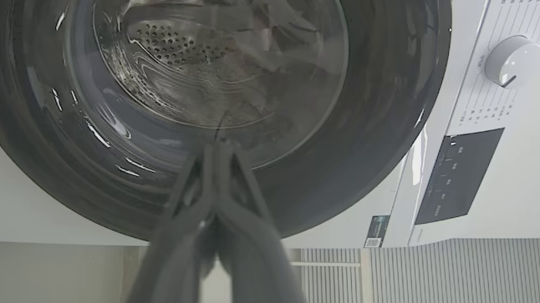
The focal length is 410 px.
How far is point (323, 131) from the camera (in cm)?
47.3
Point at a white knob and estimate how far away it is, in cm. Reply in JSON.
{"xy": [510, 62], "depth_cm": 43.5}
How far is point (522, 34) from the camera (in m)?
0.435
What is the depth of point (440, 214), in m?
0.575
